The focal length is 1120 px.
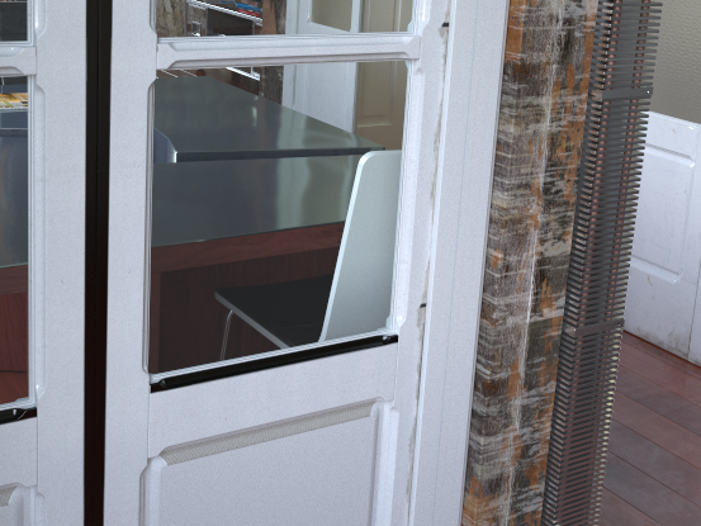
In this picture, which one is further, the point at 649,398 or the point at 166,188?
the point at 649,398

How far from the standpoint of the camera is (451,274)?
67.5 inches

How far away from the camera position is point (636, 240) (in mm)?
3654

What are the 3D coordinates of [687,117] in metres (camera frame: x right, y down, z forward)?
(1.03, -0.44, 3.41)

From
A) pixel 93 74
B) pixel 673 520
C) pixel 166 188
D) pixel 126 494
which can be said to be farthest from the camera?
pixel 673 520

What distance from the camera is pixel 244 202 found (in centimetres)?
151

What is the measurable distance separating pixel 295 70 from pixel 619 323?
764 mm

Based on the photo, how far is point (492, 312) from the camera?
69.9 inches

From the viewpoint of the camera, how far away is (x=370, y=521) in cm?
182

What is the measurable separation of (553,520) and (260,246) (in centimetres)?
78

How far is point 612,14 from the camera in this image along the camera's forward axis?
1703 mm

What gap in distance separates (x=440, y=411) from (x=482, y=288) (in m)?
0.20

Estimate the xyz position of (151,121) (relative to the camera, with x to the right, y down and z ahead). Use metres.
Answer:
(-0.25, -0.18, 1.39)

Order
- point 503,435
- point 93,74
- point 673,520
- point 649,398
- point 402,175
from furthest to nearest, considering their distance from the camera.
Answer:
point 649,398
point 673,520
point 503,435
point 402,175
point 93,74

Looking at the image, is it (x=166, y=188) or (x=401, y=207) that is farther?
(x=401, y=207)

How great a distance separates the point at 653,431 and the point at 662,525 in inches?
18.5

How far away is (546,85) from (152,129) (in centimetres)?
63

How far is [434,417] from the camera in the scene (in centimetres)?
179

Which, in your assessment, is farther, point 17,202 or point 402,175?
point 402,175

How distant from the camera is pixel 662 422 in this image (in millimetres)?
3135

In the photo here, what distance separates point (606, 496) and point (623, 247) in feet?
3.54

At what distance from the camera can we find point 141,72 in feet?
4.43

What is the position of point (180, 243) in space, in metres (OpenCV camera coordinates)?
(-0.22, -0.03, 1.47)
